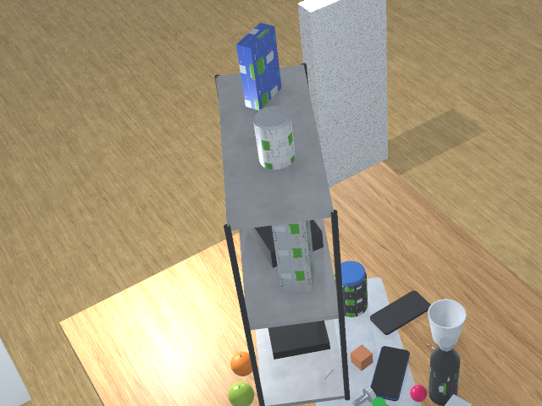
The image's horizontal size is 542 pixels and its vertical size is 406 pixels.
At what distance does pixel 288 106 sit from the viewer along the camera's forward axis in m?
1.827

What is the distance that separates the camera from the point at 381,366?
203.7 centimetres

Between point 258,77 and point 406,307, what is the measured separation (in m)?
0.763

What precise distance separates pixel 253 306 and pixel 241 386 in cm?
26.8

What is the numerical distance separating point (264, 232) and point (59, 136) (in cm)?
237.7

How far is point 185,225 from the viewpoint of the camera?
11.416 feet

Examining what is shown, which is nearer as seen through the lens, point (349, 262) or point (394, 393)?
point (394, 393)

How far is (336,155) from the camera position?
3.461 meters

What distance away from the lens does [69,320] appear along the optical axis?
7.413 ft

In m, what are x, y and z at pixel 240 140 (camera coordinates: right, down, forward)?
(-0.063, -0.131, 1.756)

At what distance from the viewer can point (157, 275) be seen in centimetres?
235.0

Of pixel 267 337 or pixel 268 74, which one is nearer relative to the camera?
pixel 268 74

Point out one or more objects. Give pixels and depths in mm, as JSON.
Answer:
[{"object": "box", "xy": [259, 66], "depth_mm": 1767}, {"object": "cup", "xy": [446, 318], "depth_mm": 2095}]

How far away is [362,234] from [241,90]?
0.687 m

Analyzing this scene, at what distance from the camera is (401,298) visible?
2.187 meters

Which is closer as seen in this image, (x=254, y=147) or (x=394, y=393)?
(x=254, y=147)

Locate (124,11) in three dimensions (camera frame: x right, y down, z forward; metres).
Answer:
(-0.855, -1.116, 4.847)

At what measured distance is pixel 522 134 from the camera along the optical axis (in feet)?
12.083
